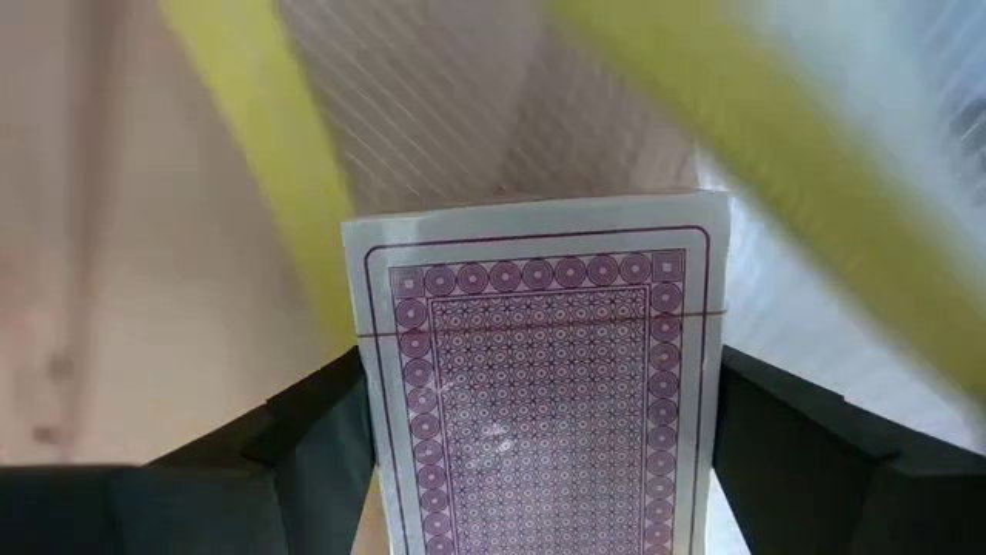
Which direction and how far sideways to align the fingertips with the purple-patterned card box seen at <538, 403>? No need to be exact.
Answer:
The sideways correction needed to align the end effector with the purple-patterned card box seen at <538, 403> is 3 millimetres left.
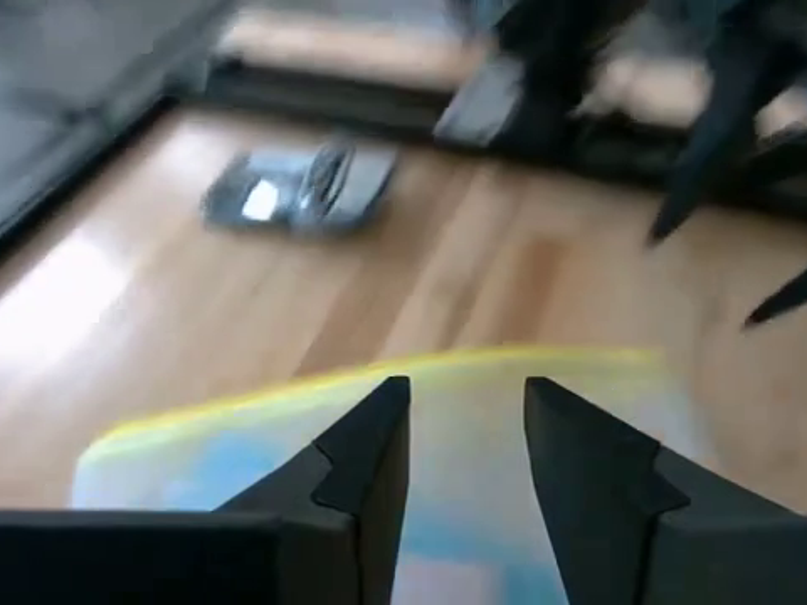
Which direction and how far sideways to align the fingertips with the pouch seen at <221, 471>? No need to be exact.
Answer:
The sideways correction needed to align the end effector with the pouch seen at <221, 471> is 126 millimetres left.
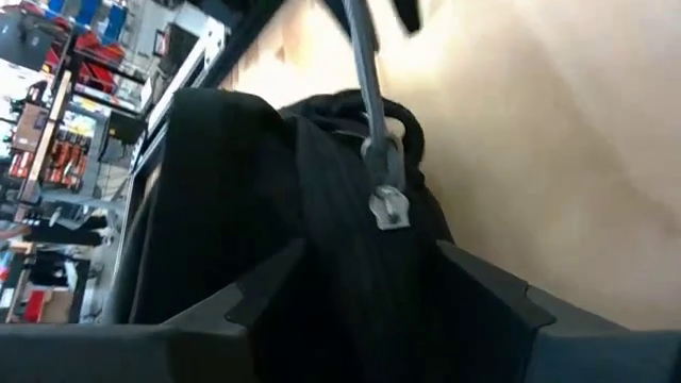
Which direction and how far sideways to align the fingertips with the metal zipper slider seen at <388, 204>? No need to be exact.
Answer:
The sideways correction needed to align the end effector with the metal zipper slider seen at <388, 204> is 3 millimetres right.
